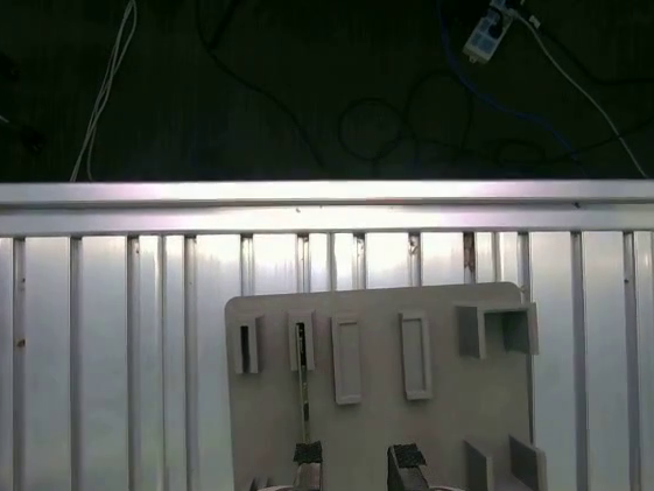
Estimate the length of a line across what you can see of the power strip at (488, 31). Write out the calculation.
True span ≈ 7.2 cm
Edge pixels: (477, 24), (501, 39)
Span in pixels = √((501 - 477)² + (39 - 24)²) = 28 px
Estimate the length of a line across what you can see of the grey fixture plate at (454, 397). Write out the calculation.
True span ≈ 20.6 cm
Edge pixels: (232, 432), (528, 416)
Span in pixels = √((528 - 232)² + (432 - 416)²) = 296 px
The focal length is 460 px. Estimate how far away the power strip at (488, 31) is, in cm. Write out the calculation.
Distance from the camera = focal length × true span / span in pixels = 460 × 7.2 / 28 = 118.3 cm
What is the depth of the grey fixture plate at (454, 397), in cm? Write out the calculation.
Distance from the camera = focal length × true span / span in pixels = 460 × 20.6 / 296 = 32.0 cm
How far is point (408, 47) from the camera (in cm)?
117.8
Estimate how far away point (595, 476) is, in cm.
32.9
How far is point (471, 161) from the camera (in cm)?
117.6
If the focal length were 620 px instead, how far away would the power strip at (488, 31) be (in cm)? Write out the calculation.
Distance from the camera = focal length × true span / span in pixels = 620 × 7.2 / 28 = 159.4 cm
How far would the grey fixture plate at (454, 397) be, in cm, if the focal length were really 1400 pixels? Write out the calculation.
Distance from the camera = focal length × true span / span in pixels = 1400 × 20.6 / 296 = 97.4 cm
